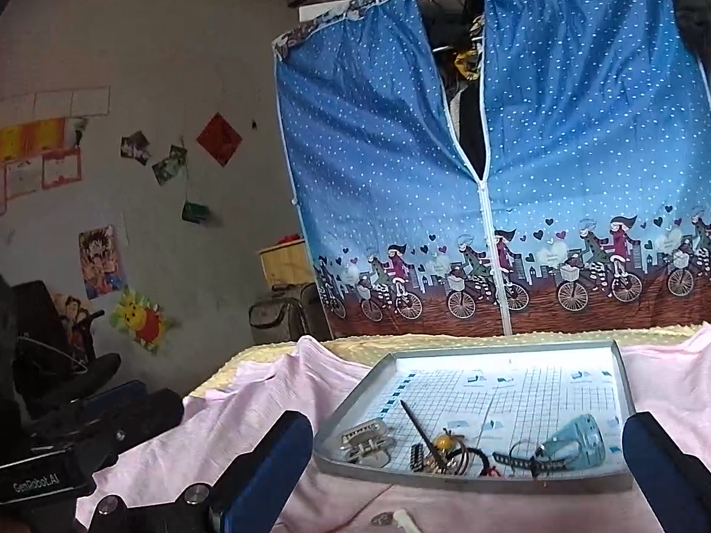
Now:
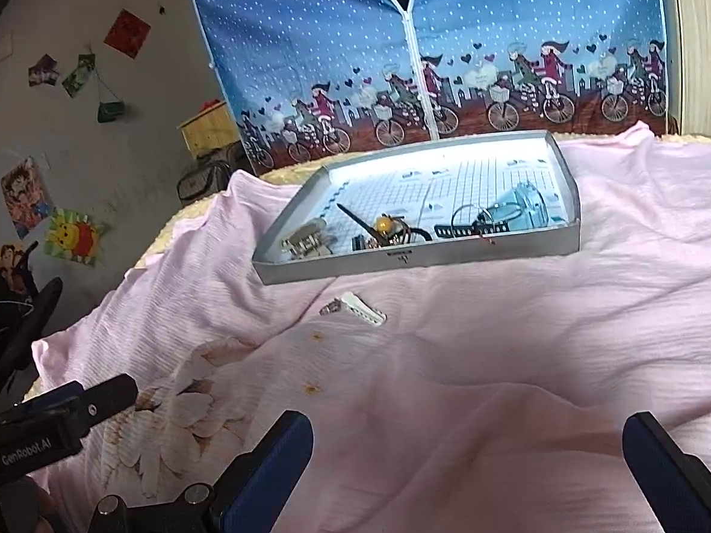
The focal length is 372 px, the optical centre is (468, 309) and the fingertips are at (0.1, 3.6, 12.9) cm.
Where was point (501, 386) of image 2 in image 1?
out of view
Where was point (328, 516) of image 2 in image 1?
out of view
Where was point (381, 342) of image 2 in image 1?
out of view
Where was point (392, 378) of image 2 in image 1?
out of view
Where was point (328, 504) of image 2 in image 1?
out of view
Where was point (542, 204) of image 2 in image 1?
[600, 442]
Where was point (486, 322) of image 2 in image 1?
out of view
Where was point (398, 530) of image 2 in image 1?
out of view
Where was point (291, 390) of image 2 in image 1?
out of view
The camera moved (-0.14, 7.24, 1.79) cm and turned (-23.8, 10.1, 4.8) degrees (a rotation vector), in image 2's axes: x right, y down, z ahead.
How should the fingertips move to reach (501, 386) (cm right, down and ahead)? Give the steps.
In image 1: out of view, so can't triangulate
Depth ≈ 21.0 cm
Right of the camera = (x - centre x) * depth / focal length = (501 - 468) * 21.0 / 372 = 1.9 cm
Down from the camera = (y - centre y) * depth / focal length = (386 - 309) * 21.0 / 372 = 4.3 cm
From the fingertips = (right, down, depth) - fingertips = (1.9, 4.3, 21.0) - (0.1, 3.6, 12.9) = (1.8, 0.7, 8.1) cm
Would closing now pinch that exact spot? no
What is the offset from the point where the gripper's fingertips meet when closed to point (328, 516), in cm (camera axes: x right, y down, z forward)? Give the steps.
In image 1: out of view, so can't triangulate
Depth ≈ 15.8 cm
Right of the camera ≈ -7.1 cm
Down from the camera ≈ 10.6 cm
From the fingertips = (right, down, depth) - fingertips = (-7.1, 10.6, 15.8) - (0.1, 3.6, 12.9) = (-7.2, 7.0, 2.9) cm
Would closing now pinch that exact spot? no
